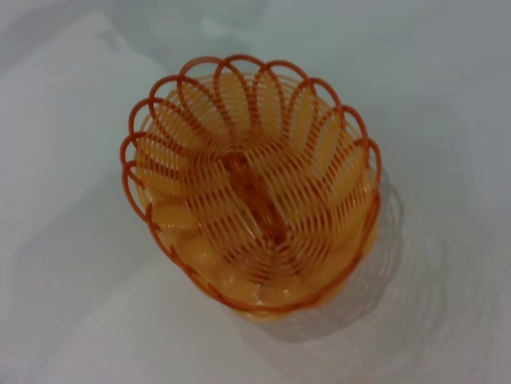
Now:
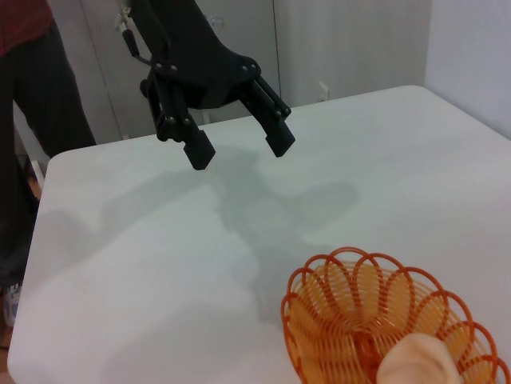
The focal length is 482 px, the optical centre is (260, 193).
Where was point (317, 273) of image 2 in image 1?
[169, 100]
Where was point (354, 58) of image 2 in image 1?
out of view
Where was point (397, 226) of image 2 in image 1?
[272, 23]
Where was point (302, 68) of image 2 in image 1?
out of view
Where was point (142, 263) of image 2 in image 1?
out of view
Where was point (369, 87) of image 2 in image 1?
out of view
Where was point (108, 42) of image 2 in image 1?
out of view
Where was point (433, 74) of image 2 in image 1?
out of view
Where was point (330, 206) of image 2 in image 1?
[196, 18]
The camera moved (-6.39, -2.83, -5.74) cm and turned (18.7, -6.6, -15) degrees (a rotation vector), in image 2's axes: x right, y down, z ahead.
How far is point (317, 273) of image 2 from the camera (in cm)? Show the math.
In image 1: (169, 100)
Lens distortion: small
Corrected for the turn = (169, 100) rotated by (-18.7, 6.6, 15) degrees = (232, 245)
Shift in x = 232 - 317 = -85 px
Pixels from centre = 232 - 260 = -28 px
Depth = (focal length * move right - pixels from centre * move ahead) / shift = (482 * (-6.39) - (-28) * (-5.74)) / (-85) = (-3079.98 - 160.72) / (-85) = -3240.7 / (-85) = 38.1 cm
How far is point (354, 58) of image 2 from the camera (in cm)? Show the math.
In image 1: out of view, so can't triangulate
Depth by eye ≈ 136.8 cm
